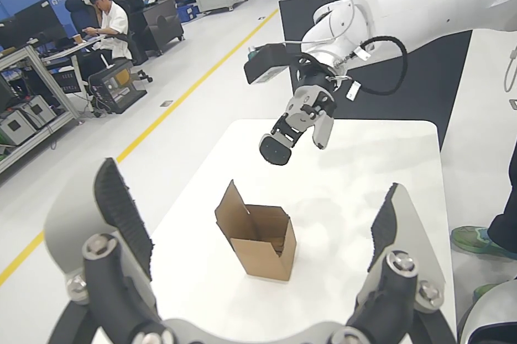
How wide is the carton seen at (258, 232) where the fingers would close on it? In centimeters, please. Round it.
11 centimeters wide.
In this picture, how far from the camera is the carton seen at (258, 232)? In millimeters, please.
It's roughly 508 millimeters from the lens.
